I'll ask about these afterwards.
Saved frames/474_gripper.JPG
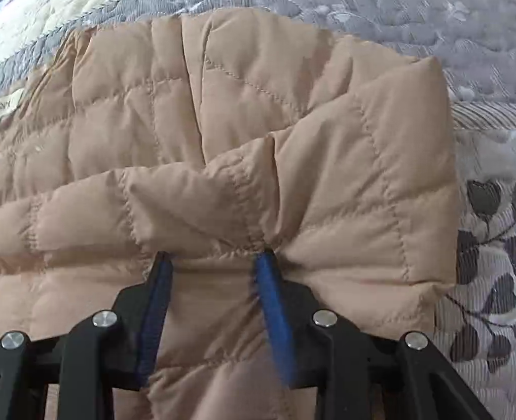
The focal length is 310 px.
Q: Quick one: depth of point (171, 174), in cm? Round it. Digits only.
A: 11
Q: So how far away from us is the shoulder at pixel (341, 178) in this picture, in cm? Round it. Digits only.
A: 10
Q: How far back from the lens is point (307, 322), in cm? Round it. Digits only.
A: 8
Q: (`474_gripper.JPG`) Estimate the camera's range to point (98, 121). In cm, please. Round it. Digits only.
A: 14
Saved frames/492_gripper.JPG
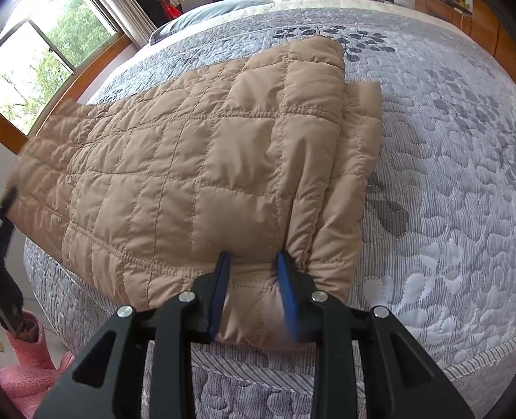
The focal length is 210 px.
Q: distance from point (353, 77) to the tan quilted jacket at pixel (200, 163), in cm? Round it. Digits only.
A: 19
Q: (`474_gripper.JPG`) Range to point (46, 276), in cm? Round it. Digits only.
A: 12
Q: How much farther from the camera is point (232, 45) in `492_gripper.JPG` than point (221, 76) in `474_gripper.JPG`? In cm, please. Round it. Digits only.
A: 15
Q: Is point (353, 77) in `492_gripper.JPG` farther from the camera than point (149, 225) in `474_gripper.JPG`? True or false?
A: true
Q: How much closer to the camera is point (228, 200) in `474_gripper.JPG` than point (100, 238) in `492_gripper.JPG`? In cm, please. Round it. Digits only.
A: 3
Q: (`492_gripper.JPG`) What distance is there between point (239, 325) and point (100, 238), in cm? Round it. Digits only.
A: 13
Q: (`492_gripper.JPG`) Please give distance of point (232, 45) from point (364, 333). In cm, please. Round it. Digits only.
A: 41
